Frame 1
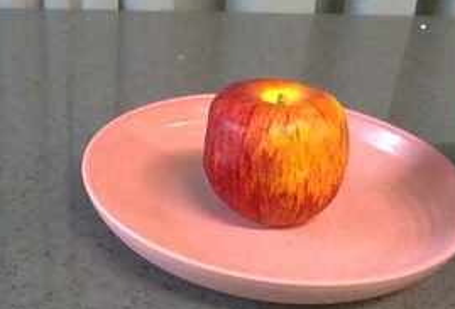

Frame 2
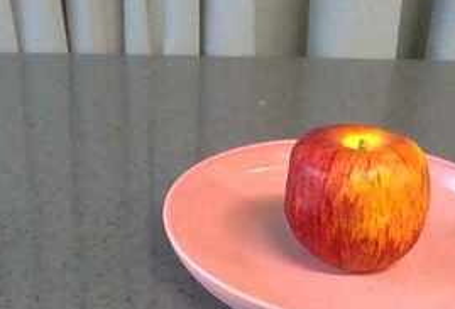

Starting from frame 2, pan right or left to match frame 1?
Right.
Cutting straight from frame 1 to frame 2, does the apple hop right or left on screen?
Right.
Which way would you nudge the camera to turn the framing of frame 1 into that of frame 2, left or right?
Left.
